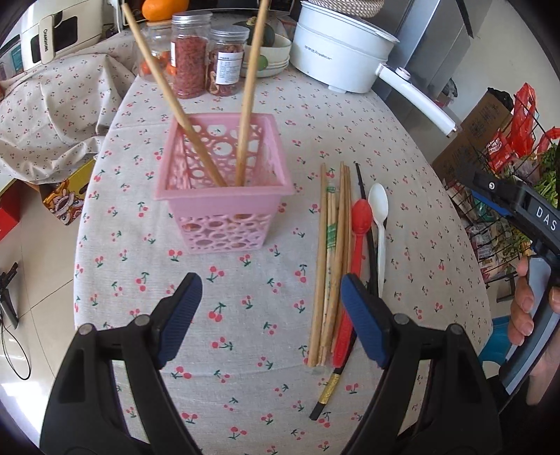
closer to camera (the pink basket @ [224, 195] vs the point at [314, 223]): pink basket @ [224, 195]
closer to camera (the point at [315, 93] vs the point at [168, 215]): point at [168, 215]
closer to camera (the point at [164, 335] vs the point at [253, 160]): point at [164, 335]
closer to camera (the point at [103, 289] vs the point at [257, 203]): point at [257, 203]
